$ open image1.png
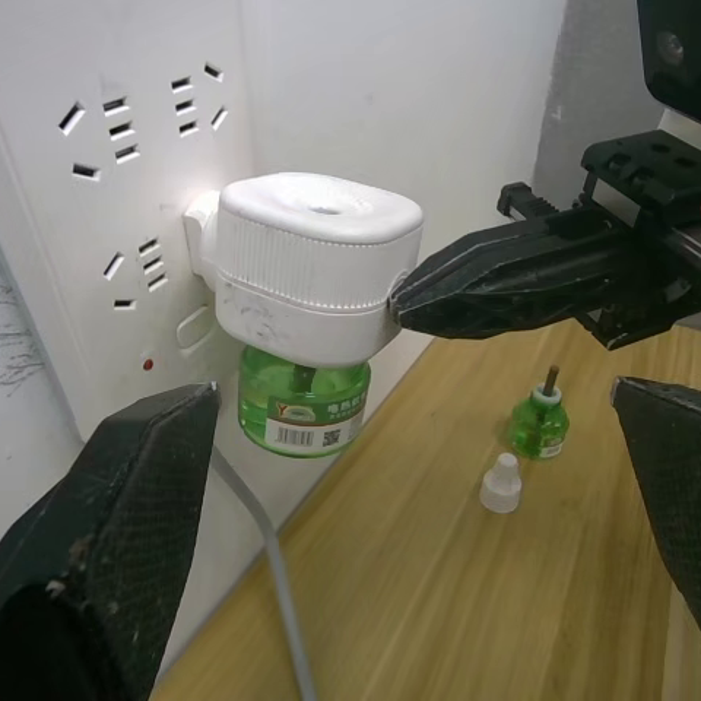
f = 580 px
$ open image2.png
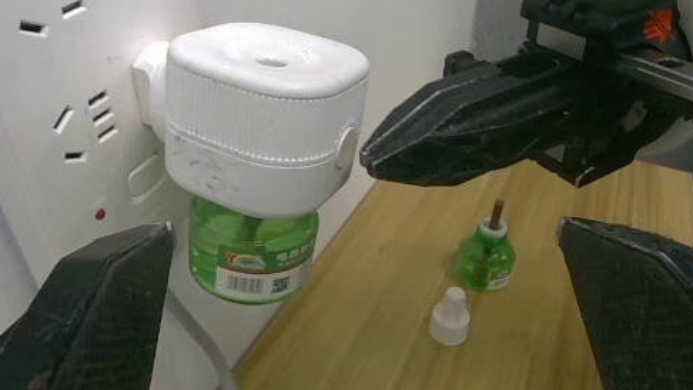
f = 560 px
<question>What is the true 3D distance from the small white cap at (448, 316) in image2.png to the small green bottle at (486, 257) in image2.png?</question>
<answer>Just about 6.4 centimeters.</answer>
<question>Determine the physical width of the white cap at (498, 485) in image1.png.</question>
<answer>Maybe 2.5 centimeters.</answer>
